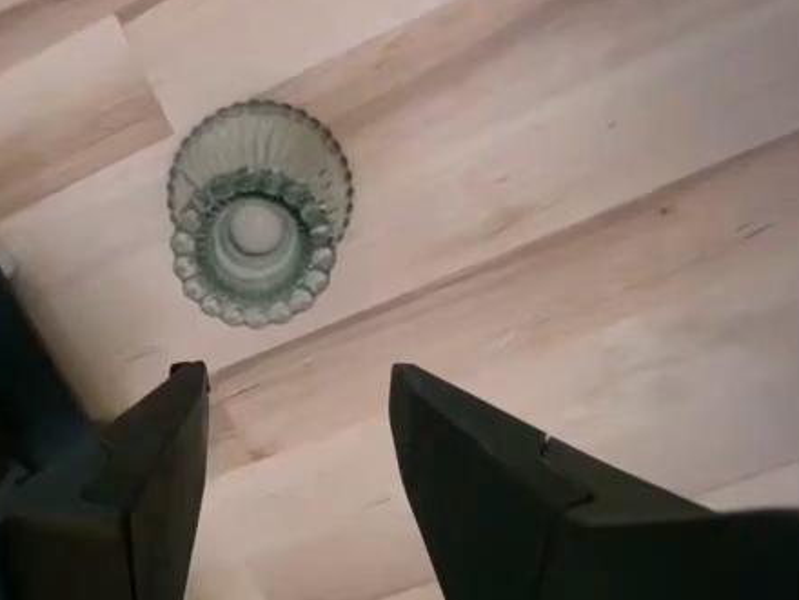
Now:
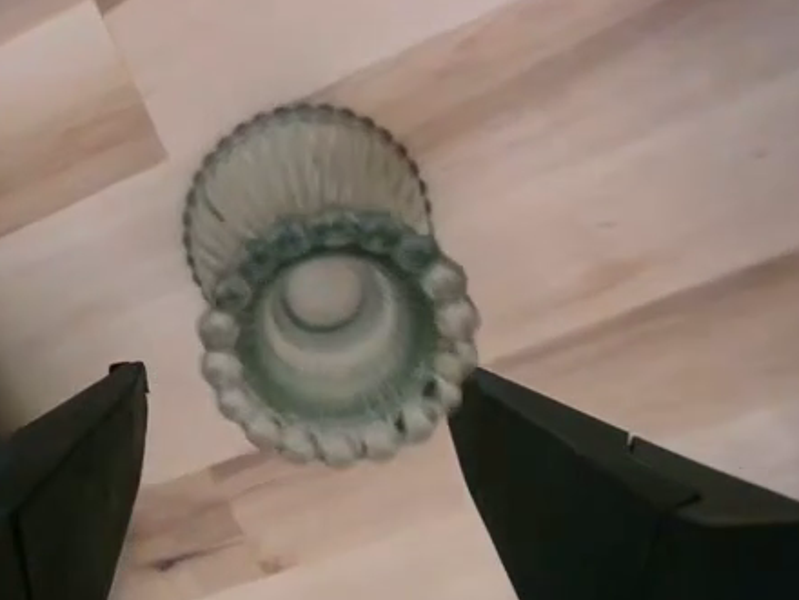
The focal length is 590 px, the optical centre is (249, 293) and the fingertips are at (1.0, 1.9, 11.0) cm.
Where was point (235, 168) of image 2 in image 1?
[202, 149]
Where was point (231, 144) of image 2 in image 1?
[200, 131]
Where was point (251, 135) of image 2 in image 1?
[214, 124]
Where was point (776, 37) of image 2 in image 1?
[625, 33]
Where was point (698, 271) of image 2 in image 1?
[573, 213]
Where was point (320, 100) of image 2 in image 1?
[274, 94]
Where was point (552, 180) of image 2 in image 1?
[459, 147]
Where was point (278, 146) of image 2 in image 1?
[232, 133]
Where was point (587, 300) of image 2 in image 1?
[489, 238]
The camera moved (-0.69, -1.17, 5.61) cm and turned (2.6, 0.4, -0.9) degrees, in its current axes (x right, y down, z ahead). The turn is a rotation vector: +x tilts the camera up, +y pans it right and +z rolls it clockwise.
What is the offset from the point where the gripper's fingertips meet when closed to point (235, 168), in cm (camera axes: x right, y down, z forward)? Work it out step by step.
Match in image 1: (202, 149)
Lens distortion: too large to triangulate
Depth ≈ 14.9 cm
Right of the camera = (x - centre x) * depth / focal length = (235 - 249) * 14.9 / 590 = -0.4 cm
Down from the camera = (y - centre y) * depth / focal length = (168 - 293) * 14.9 / 590 = -3.2 cm
Offset = (right, down, depth) - fingertips = (-0.4, -3.2, 14.9) - (1.0, 1.9, 11.0) = (-1.4, -5.1, 3.9) cm
Between the fingers? no
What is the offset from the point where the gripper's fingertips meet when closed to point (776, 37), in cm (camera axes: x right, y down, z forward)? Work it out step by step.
Match in image 1: (625, 33)
Lens distortion: small
Without the rotation = (625, 33) rotated by (-2.6, -0.4, 0.9) degrees = (616, 71)
Disparity in x = 616 - 776 = -160 px
Pixels from centre = 616 - 249 = 367 px
Depth = (focal length * move right - pixels from centre * move ahead) / disparity = (590 * (-0.69) - 367 * 5.61) / (-160) = (-407.1 - 2058.87) / (-160) = -2465.97 / (-160) = 15.4 cm
Right of the camera ≈ 13.9 cm
Down from the camera ≈ -6.8 cm
Offset = (right, down, depth) - fingertips = (13.9, -6.8, 15.4) - (1.0, 1.9, 11.0) = (12.9, -8.7, 4.4) cm
Between the fingers? no
